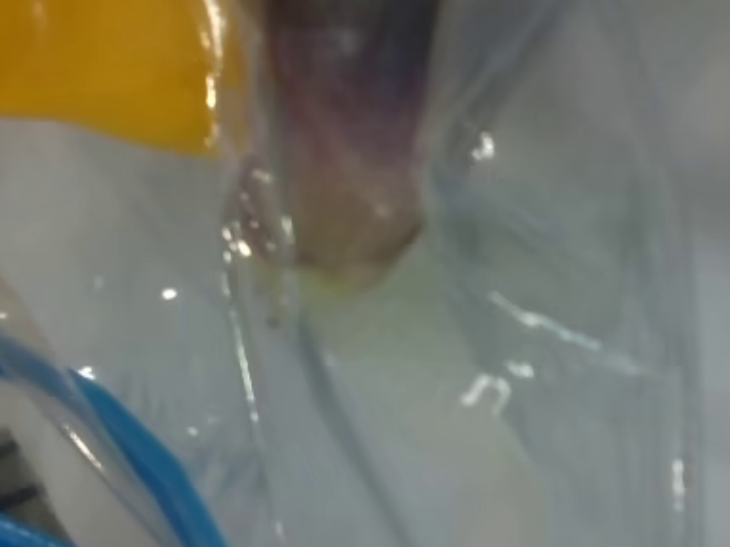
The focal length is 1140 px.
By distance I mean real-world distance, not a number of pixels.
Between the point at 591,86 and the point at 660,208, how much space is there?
0.022 meters

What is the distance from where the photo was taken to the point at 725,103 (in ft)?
0.503

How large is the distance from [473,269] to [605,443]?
39mm

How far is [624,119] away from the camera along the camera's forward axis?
170 mm

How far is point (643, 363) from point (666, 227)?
0.073 ft

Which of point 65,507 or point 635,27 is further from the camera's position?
point 65,507

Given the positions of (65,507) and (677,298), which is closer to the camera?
(677,298)

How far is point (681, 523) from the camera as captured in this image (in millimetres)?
175

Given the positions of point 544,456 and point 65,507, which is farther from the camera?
point 65,507

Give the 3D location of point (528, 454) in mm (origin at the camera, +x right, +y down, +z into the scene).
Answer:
(30, 33, 204)

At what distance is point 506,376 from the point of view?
20.4 centimetres

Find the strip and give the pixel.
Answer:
[161,471]

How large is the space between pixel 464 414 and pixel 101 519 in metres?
0.309

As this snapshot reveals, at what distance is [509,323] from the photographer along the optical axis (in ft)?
0.655

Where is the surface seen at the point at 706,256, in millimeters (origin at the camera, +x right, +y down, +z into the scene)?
(48, -2, 161)

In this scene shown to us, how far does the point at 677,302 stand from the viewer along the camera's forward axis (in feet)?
0.548

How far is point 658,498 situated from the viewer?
178 millimetres

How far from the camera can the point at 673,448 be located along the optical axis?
173 mm
